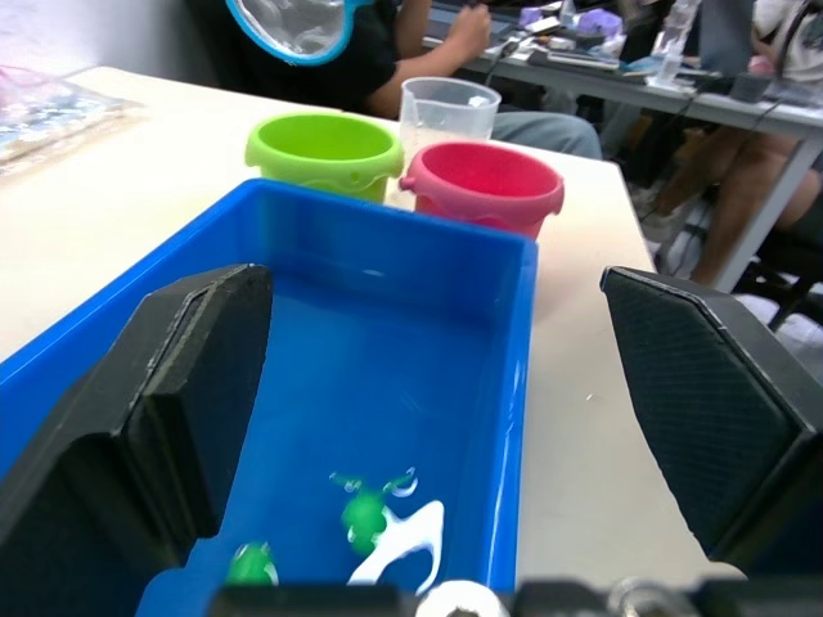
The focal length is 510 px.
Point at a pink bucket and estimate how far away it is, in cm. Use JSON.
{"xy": [484, 180], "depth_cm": 42.4}
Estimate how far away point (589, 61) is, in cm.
118.9
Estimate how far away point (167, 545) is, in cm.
6.6
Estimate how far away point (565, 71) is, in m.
1.17
